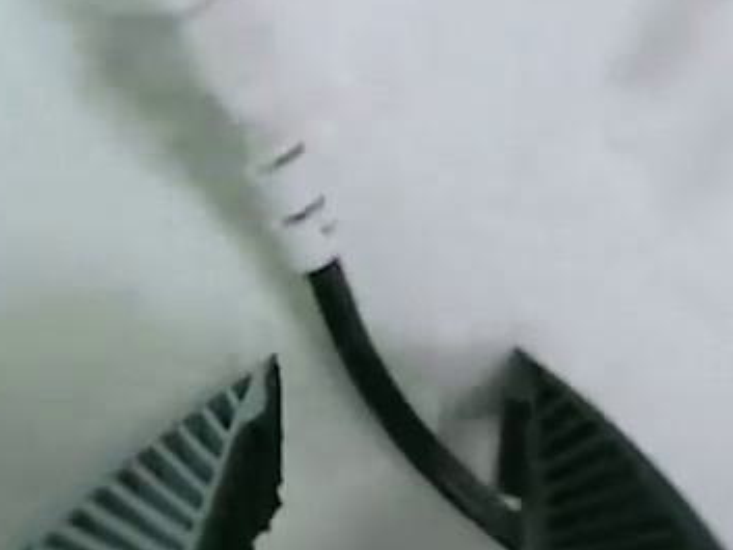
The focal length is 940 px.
* **the spot at pixel (489, 50) depth (from camera) (centimeters):** 10.4
* **distance from camera to the spot at pixel (356, 121) (centimeters):** 10.6
* **viewer distance to the spot at pixel (565, 243) (centimeters):** 11.4
* **the spot at pixel (351, 403) vs the spot at pixel (545, 77) farther:** spot at pixel (351, 403)
* **camera-to-spot at pixel (310, 314) distance (centimeters):** 12.3
* **the spot at pixel (671, 173) camera depth (centimeters):** 11.1
